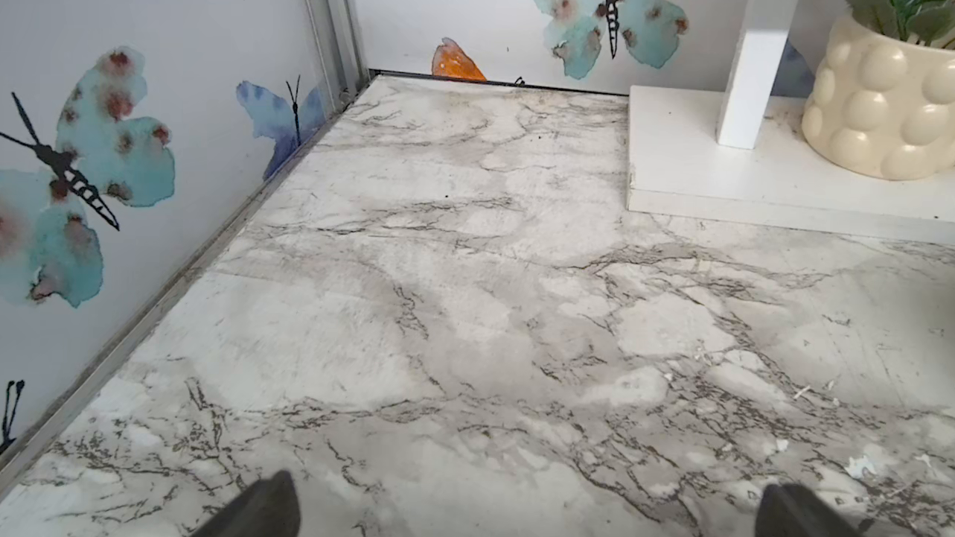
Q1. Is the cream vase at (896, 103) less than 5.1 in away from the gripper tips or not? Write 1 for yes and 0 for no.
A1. 0

